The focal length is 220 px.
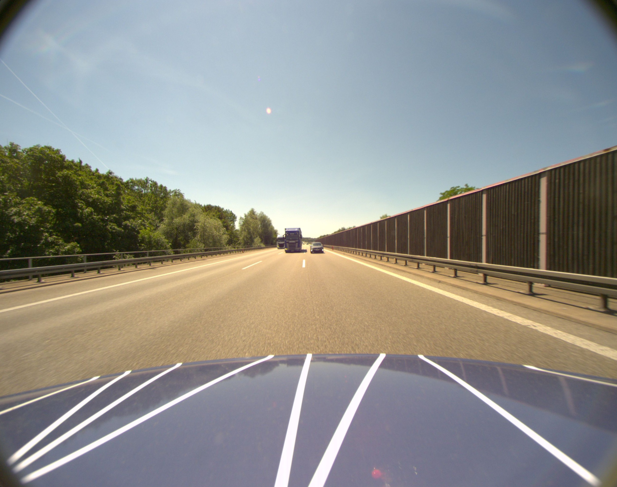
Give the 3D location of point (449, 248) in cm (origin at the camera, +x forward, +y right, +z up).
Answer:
(1010, 651, -10)

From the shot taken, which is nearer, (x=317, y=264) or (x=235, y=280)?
(x=235, y=280)

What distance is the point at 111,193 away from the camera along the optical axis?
20.0 m

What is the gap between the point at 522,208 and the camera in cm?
663

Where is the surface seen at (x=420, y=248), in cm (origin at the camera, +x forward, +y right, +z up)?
(1264, 646, -15)

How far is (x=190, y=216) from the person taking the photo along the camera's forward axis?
3797 centimetres

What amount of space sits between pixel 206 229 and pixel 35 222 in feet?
73.2

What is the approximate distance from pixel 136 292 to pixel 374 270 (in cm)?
1046

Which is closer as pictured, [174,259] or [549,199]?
[549,199]

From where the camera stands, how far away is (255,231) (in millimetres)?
61504

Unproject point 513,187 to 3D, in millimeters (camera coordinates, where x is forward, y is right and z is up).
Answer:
(6906, 6483, 1852)

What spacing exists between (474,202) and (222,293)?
10.1 metres

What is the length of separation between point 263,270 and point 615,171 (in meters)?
13.2

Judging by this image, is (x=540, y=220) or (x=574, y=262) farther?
(x=540, y=220)

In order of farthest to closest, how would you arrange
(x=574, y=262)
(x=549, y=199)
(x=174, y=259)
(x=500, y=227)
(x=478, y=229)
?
(x=174, y=259)
(x=478, y=229)
(x=500, y=227)
(x=549, y=199)
(x=574, y=262)

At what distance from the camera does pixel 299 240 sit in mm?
33803

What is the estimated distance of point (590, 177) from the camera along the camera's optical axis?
5.06 m

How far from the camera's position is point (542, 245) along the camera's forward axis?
20.1 feet

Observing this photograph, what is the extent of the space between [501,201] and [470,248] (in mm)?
2163

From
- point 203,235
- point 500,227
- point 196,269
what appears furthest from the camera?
point 203,235

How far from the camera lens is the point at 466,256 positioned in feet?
29.5

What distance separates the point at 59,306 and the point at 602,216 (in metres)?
14.3

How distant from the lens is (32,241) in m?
13.0
